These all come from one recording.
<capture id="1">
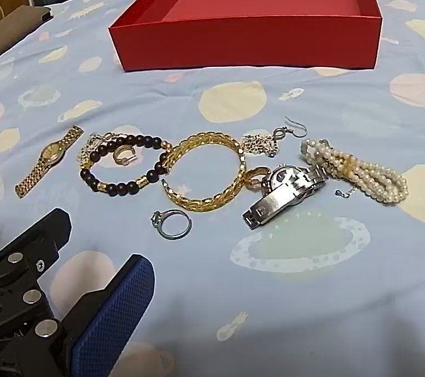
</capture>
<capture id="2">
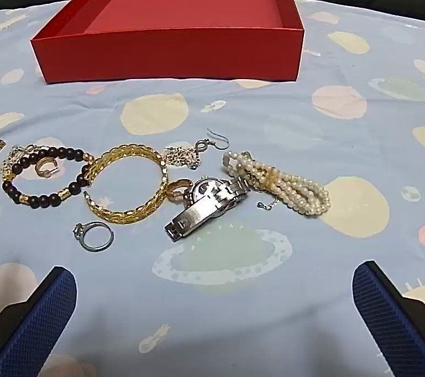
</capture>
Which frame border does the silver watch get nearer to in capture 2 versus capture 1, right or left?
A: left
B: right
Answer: A: left
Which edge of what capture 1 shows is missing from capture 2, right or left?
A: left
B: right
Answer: A: left
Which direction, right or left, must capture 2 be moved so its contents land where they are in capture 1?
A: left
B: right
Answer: B: right
